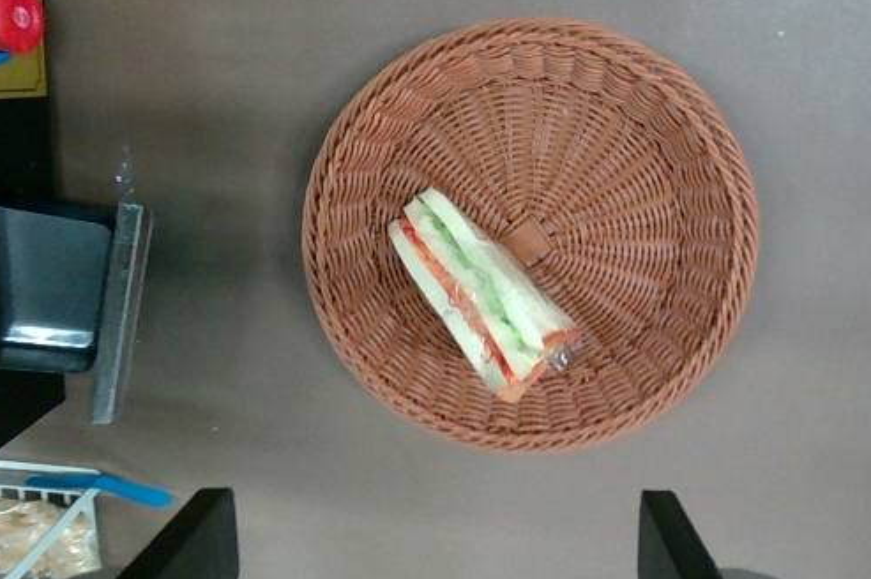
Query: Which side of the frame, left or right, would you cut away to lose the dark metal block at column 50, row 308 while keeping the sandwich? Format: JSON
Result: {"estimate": "left"}
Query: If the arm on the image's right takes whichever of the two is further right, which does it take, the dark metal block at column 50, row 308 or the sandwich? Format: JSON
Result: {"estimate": "the sandwich"}
